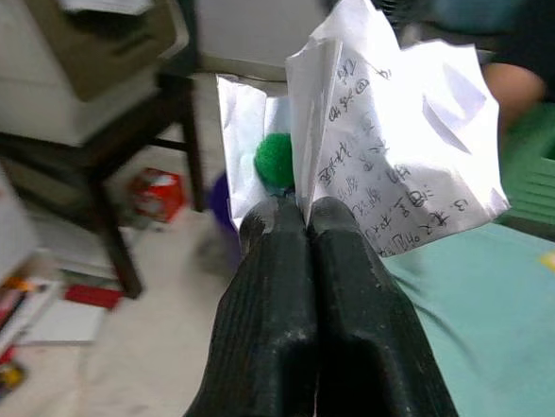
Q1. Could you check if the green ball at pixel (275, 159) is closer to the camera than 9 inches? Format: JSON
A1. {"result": true}

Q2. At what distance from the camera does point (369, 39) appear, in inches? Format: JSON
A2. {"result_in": 4.4}

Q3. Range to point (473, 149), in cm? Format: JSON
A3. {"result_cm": 11.4}

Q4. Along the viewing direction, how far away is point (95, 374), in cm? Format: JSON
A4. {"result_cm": 86.7}

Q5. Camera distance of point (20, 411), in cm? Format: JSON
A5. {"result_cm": 81.7}

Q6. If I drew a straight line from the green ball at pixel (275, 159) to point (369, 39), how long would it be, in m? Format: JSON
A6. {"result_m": 0.044}

